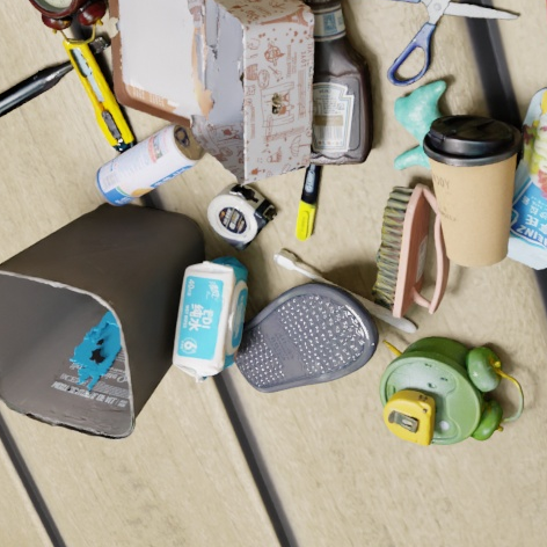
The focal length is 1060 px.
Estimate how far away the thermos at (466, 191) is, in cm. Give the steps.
Edges: (475, 115), (456, 264)
True size across the view ≈ 14.4 cm
Size in pixels = √((475 − 456)² + (264 − 115)²) = 150 px
Distance from the camera = focal length × true size / size in pixels = 1060 × 14.4 / 150 = 101.8 cm
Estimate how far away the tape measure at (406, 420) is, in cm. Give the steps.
Edges: (409, 389), (410, 441)
True size across the view ≈ 5.7 cm
Size in pixels = √((410 − 409)² + (441 − 389)²) = 52 px
Distance from the camera = focal length × true size / size in pixels = 1060 × 5.7 / 52 = 116.2 cm
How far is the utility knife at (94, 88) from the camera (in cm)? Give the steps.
Edges: (73, 38), (125, 149)
True size across the view ≈ 14.0 cm
Size in pixels = √((125 − 73)² + (149 − 38)²) = 123 px
Distance from the camera = focal length × true size / size in pixels = 1060 × 14.0 / 123 = 120.7 cm
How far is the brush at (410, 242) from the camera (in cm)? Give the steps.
Edges: (422, 183), (405, 318)
True size across the view ≈ 14.1 cm
Size in pixels = √((422 − 405)² + (318 − 183)²) = 136 px
Distance from the camera = focal length × true size / size in pixels = 1060 × 14.1 / 136 = 109.9 cm
